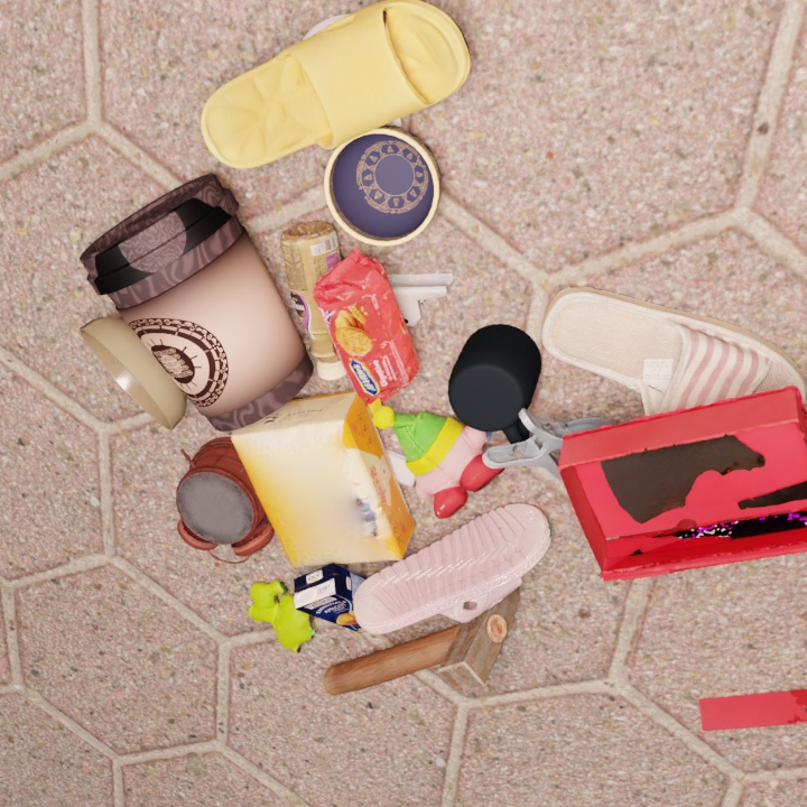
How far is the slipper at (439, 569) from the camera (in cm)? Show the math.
Opposite edges: (360, 628), (548, 524)
Actual size across the line of sight ≈ 23.9 cm
Size in pixels = sqrt((548 - 360)^2 + (628 - 524)^2) = 215 px
Focal length ≈ 1030 px
Distance from the camera = focal length * actual size / size in pixels = 1030 * 23.9 / 215 = 114.5 cm
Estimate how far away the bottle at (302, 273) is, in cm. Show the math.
Opposite edges: (306, 222), (333, 380)
Actual size across the line of sight ≈ 16.9 cm
Size in pixels = sqrt((333 - 306)^2 + (380 - 222)^2) = 160 px
Distance from the camera = focal length * actual size / size in pixels = 1030 * 16.9 / 160 = 108.8 cm
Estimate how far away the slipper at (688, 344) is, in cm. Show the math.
Opposite edges: (544, 324), (803, 392)
Actual size across the line of sight ≈ 26.2 cm
Size in pixels = sqrt((803 - 544)^2 + (392 - 324)^2) = 268 px
Distance from the camera = focal length * actual size / size in pixels = 1030 * 26.2 / 268 = 100.7 cm
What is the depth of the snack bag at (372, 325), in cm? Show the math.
Opposite edges: (340, 261), (394, 395)
Actual size across the line of sight ≈ 14.7 cm
Size in pixels = sqrt((394 - 340)^2 + (395 - 261)^2) = 144 px
Distance from the camera = focal length * actual size / size in pixels = 1030 * 14.7 / 144 = 105.1 cm
